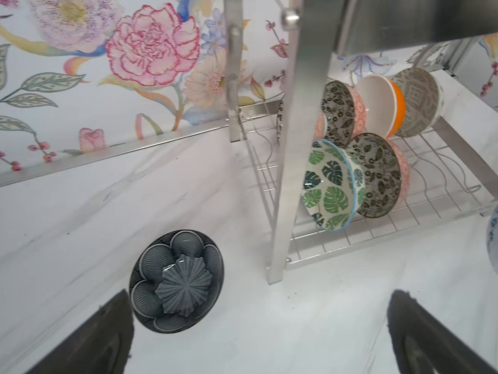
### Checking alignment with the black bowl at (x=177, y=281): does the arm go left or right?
left

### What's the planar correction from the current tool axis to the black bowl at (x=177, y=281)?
115 millimeters to the left and 213 millimeters down

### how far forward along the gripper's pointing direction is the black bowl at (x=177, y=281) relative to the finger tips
184 millimeters

